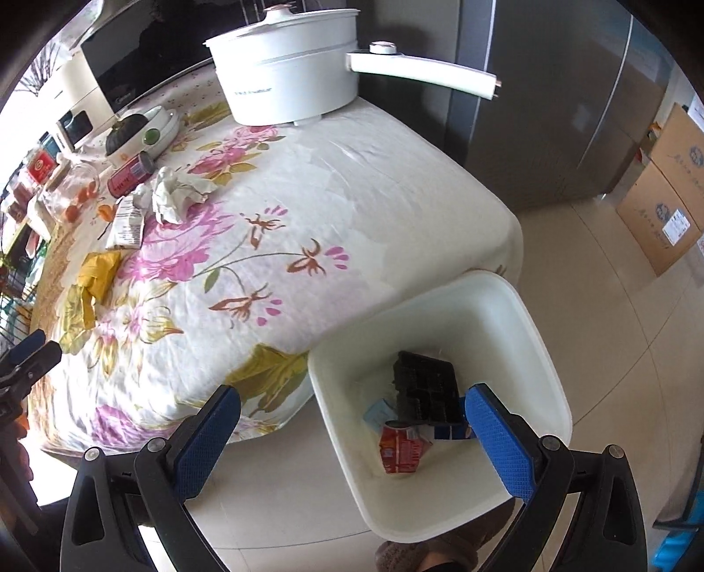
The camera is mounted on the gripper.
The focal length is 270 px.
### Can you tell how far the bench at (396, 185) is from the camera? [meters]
0.255 m.

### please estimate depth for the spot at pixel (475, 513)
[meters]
0.172 m.

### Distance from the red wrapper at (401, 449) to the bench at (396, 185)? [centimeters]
35.4 cm.

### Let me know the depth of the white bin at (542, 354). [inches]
8.7 in.

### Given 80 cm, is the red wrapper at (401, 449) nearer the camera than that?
Yes.

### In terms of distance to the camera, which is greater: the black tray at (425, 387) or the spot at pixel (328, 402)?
The black tray at (425, 387).

